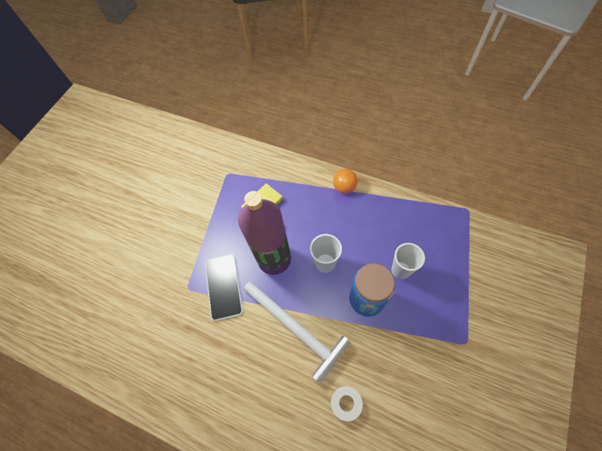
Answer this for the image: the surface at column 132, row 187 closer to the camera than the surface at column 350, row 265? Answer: No
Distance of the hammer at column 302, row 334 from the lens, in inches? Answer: 31.9
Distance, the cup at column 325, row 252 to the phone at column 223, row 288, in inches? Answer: 10.5
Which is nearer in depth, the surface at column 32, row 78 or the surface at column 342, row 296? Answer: surface at column 342, row 296
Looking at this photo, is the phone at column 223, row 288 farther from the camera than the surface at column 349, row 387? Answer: Yes
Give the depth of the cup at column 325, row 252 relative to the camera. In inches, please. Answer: 35.4
